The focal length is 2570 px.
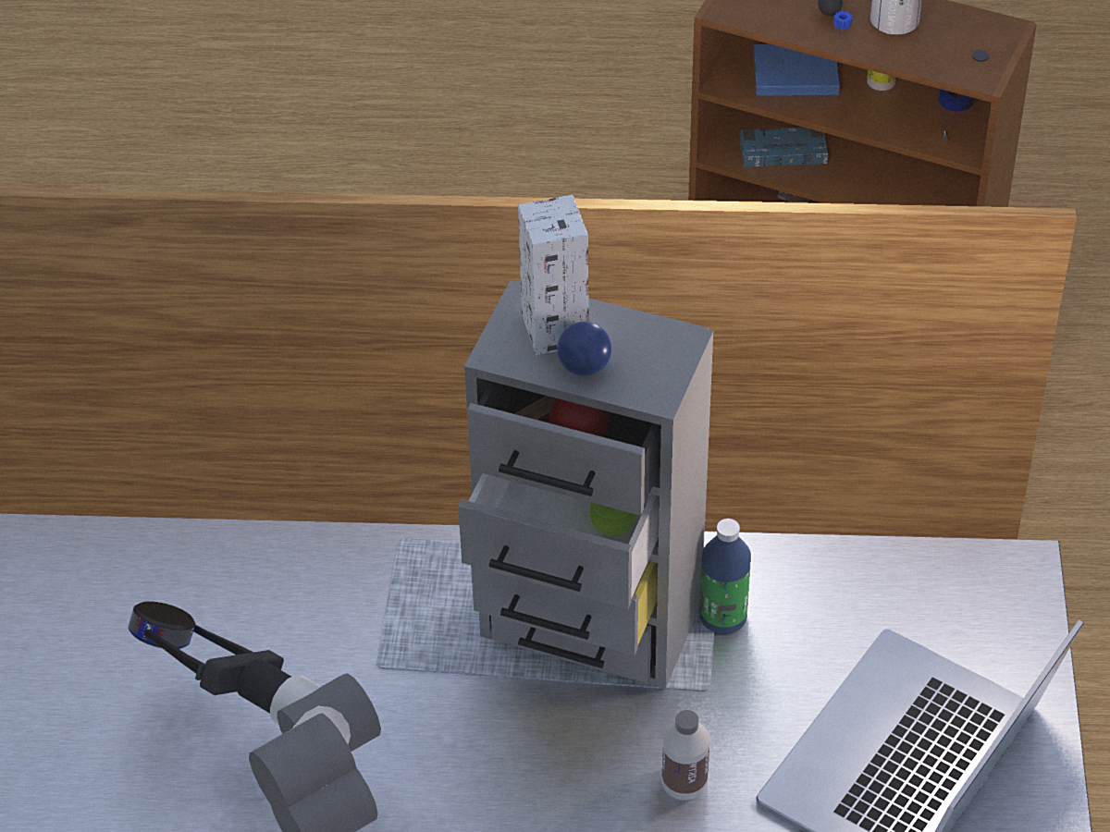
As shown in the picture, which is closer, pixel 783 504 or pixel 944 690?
pixel 944 690

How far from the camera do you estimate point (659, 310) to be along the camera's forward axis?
3814mm

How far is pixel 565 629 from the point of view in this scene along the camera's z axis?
329.7 cm

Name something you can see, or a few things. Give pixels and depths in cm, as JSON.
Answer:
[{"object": "laptop", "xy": [901, 743], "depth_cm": 341.1}]

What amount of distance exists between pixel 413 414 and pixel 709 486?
0.491 meters

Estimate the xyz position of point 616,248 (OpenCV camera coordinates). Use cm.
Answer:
(8.9, -24.4, 372.4)

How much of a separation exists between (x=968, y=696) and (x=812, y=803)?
27.9 centimetres

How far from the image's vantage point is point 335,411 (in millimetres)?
4013

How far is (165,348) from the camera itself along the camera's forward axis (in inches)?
154.53

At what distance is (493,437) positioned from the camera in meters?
3.151

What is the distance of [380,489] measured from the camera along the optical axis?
4.146m

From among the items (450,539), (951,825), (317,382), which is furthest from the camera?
(317,382)

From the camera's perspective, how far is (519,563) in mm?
3239

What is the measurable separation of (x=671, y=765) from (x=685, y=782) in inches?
1.35

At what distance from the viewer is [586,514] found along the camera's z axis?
3332 mm

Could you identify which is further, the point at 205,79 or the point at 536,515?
the point at 205,79

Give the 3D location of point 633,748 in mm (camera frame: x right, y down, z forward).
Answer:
(104, 444, 3428)

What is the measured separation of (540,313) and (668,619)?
0.504m
